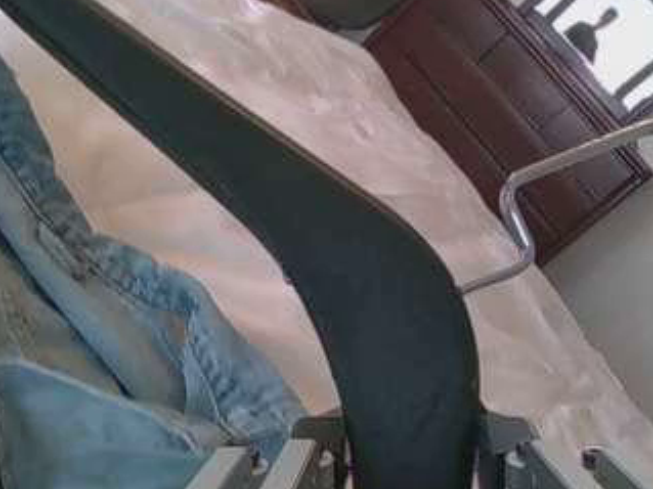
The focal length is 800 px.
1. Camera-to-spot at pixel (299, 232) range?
0.20 meters.
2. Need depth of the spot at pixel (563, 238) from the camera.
2.99 meters.
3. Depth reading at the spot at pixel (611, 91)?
3.31 meters.
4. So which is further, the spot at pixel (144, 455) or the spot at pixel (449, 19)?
The spot at pixel (449, 19).
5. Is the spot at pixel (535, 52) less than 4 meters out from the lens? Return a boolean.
True
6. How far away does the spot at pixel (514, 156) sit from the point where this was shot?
3.05 meters.
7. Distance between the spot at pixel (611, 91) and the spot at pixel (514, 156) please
0.63 meters.
